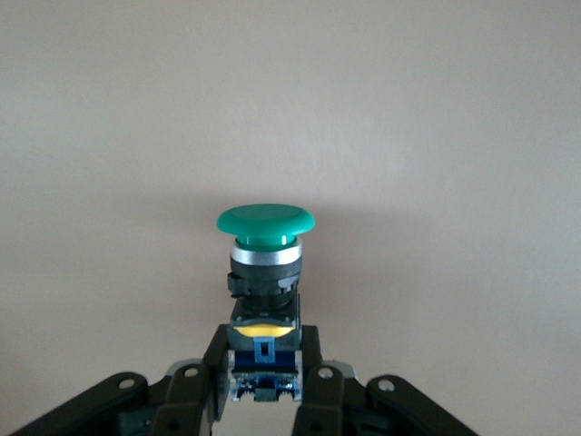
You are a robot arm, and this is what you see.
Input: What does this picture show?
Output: A black gripper holds a push button with a green mushroom-shaped cap in front of a plain, pale surface.
Input: please estimate depth for point (109, 110)
Measure in inches.
Output: 12.6 inches
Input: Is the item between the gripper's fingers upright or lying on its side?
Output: Upright
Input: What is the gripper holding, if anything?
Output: A green-capped push button
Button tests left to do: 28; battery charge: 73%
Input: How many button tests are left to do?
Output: There are 28 button tests left to do.
Input: In the actual world, point (271, 383) is how far from the button at (265, 246) in inches?
Output: 2.1 inches
Input: I'd like the distance from the camera to the button at (265, 246). Measure in inches.
Output: 5.6 inches
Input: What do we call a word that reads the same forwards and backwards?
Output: A palindrome
